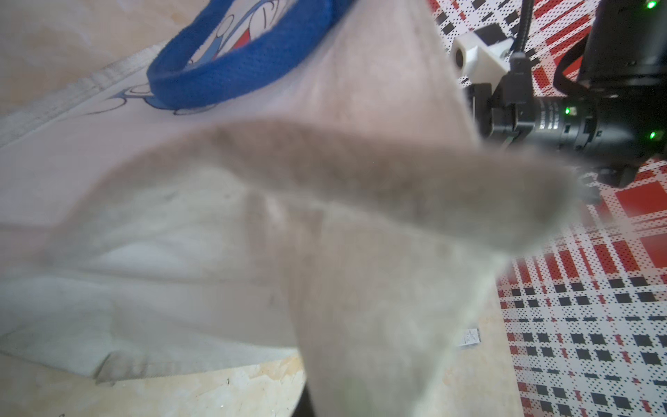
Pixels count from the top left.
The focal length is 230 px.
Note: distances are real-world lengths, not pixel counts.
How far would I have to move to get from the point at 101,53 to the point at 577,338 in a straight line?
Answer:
Straight line: 39.2 inches.
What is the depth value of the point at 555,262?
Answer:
Maybe 25.3 inches.
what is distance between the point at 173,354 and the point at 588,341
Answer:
Roughly 32.7 inches.
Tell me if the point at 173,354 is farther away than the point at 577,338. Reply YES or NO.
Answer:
NO
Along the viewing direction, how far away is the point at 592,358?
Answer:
The point at 592,358 sits about 21.0 inches away.
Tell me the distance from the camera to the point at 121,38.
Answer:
10.1 inches from the camera.
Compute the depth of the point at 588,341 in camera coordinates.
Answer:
Roughly 21.6 inches from the viewpoint.
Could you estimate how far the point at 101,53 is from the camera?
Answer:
Roughly 9.5 inches from the viewpoint.
